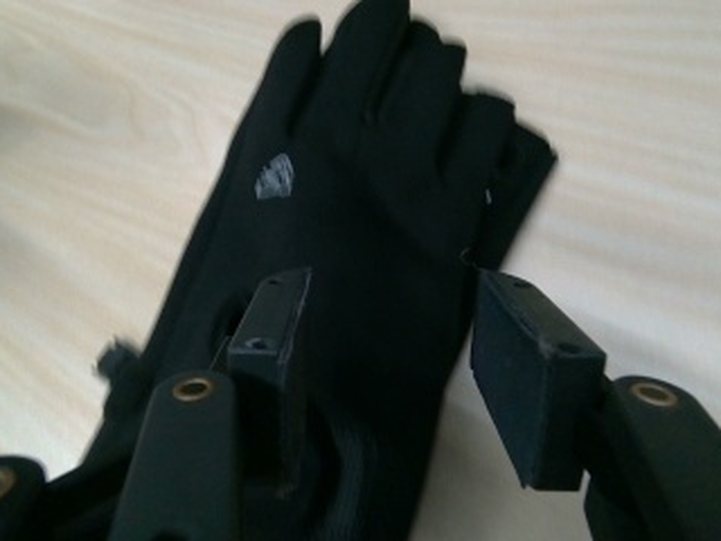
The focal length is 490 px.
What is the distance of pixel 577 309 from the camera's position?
147 millimetres

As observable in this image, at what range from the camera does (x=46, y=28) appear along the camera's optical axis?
0.273 m

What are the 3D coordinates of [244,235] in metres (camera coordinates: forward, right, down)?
(0.165, -0.039, -0.012)

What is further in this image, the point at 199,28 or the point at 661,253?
the point at 199,28

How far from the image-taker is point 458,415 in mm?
134

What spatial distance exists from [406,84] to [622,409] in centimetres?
14.5

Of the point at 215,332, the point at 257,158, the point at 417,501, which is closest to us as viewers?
the point at 417,501

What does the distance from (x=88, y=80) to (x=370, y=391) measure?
0.745 feet

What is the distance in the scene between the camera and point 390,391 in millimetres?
122

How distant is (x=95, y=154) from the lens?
0.719 ft

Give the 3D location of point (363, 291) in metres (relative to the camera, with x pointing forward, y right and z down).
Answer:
(0.136, 0.001, 0.006)

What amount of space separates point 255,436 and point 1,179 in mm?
230

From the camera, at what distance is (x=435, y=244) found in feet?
0.507

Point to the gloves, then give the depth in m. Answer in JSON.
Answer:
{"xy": [363, 204], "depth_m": 0.159}

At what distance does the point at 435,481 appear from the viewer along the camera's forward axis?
0.443ft

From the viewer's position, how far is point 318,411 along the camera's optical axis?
10.6 cm

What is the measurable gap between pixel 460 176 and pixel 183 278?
105 mm

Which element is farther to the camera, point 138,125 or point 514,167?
point 138,125
